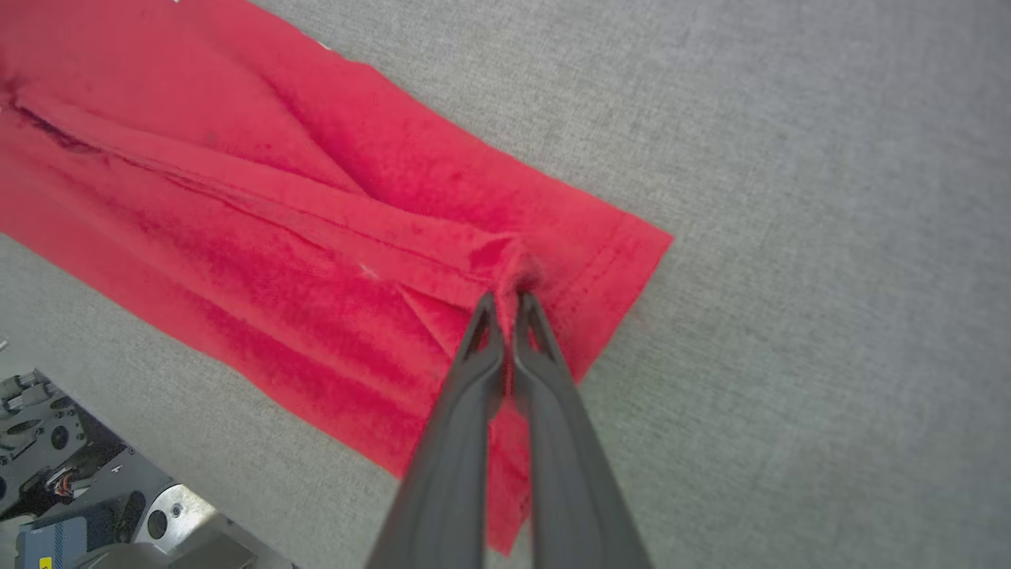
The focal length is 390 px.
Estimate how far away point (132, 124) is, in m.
0.165
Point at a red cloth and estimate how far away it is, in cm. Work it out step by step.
Position in the image: (237, 182)
Endpoints: (206, 352), (367, 66)
Size in pixels = √((367 - 206)² + (352 - 66)²) = 328 px
Real size ≈ 13.5 cm
Depth = focal length × real size / size in pixels = 390 × 13.5 / 328 = 16.1 cm
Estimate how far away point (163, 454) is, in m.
0.171
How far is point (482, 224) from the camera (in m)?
0.140
